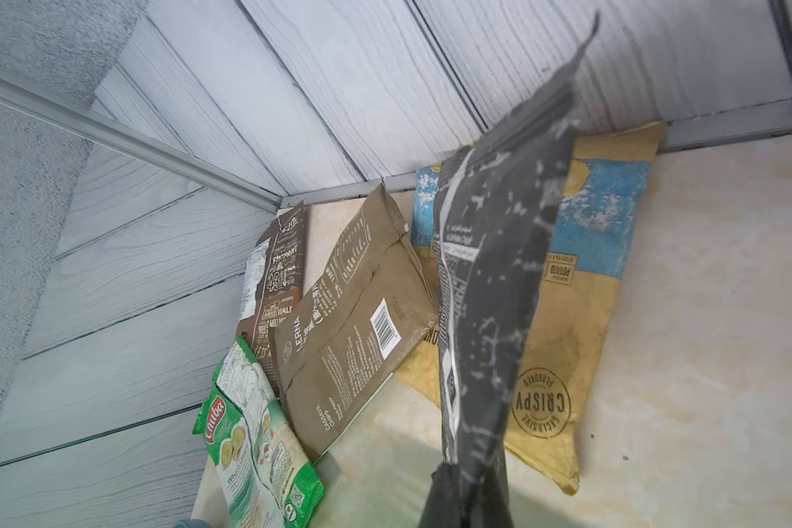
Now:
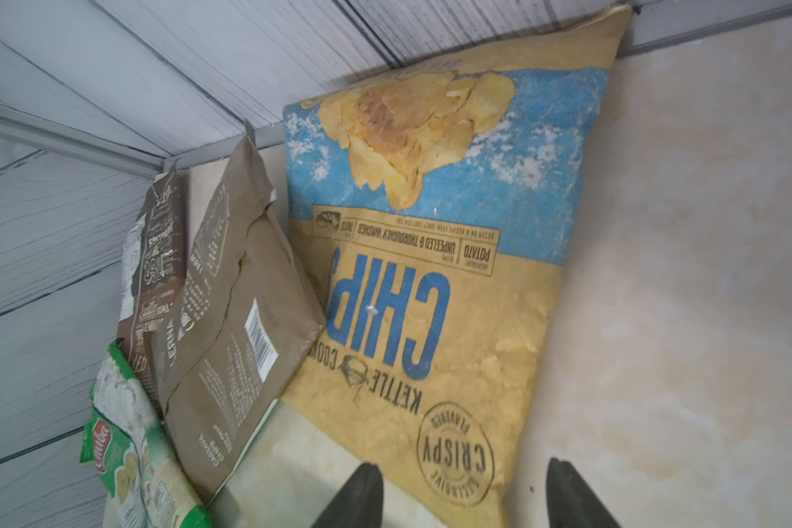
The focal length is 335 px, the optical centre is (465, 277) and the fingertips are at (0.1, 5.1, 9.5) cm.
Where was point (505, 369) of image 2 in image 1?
[579, 344]
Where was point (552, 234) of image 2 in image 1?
[614, 259]
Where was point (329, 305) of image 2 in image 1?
[442, 304]
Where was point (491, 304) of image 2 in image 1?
[570, 303]
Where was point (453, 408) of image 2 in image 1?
[541, 371]
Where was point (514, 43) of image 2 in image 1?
[587, 140]
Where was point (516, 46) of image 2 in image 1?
[589, 143]
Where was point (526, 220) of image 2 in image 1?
[596, 250]
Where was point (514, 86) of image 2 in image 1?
[589, 169]
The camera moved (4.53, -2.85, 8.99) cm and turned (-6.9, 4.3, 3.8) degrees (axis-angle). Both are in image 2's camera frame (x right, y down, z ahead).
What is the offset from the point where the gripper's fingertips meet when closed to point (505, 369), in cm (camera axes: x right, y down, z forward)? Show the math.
Same point in image 1: (579, 344)
Lens distortion: small
Corrected for the turn = (579, 344) rotated by (6.9, -4.3, -3.8) degrees = (553, 295)
Disparity in y = 295 - 369 = -74 px
Pixels from centre = 295 - 277 = 18 px
Depth = (focal length × move down - pixels from centre × move ahead) / disparity = (335 × (-2.85) - 18 × 8.99) / (-74) = (-954.75 - 161.82) / (-74) = -1116.57 / (-74) = 15.1 cm
Right of the camera ≈ 1.8 cm
Down from the camera ≈ 3.9 cm
Offset = (right, down, depth) - fingertips = (1.8, 3.9, 15.1) - (0.1, 5.1, 9.5) = (1.7, -1.2, 5.6) cm
Is that point where the fingertips would close? no
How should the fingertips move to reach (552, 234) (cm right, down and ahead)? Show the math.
Same point in image 1: (614, 259)
Lens distortion: small
Corrected for the turn = (614, 259) rotated by (6.9, -4.3, -3.8) degrees = (584, 210)
Disparity in x = 584 - 552 = 32 px
Pixels from centre = 584 - 465 = 119 px
Depth = (focal length × move right - pixels from centre × move ahead) / disparity = (335 × 4.53 - 119 × 8.99) / 32 = (1517.55 - 1069.81) / 32 = 447.74 / 32 = 14.0 cm
Right of the camera = (x - centre x) × depth / focal length = (552 - 465) × 14.0 / 335 = 3.6 cm
Down from the camera = (y - centre y) × depth / focal length = (234 - 277) × 14.0 / 335 = -1.8 cm
Offset = (right, down, depth) - fingertips = (3.6, -1.8, 14.0) - (0.1, 5.1, 9.5) = (3.5, -6.9, 4.5) cm
Is that point where the fingertips would close? no
